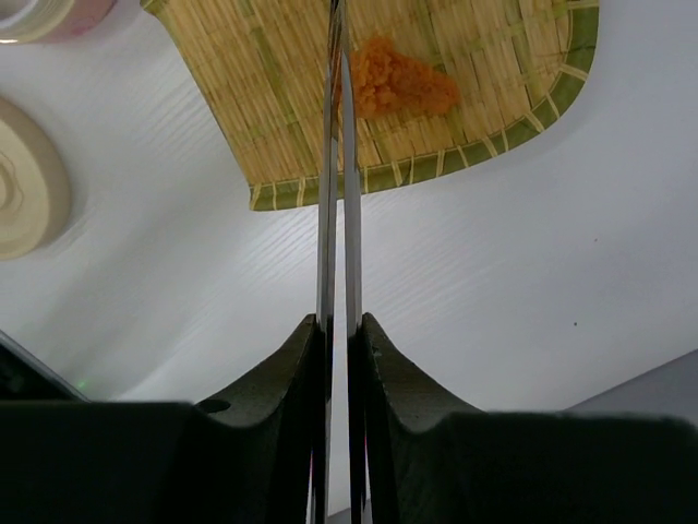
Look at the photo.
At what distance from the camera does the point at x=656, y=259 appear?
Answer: 29.5 cm
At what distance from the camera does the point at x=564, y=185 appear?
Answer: 27.7 cm
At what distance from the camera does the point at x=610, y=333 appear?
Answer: 32.4 cm
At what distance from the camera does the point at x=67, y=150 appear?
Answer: 28.4 cm
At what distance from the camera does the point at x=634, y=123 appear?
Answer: 25.8 cm
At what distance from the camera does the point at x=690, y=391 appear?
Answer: 33.5 cm
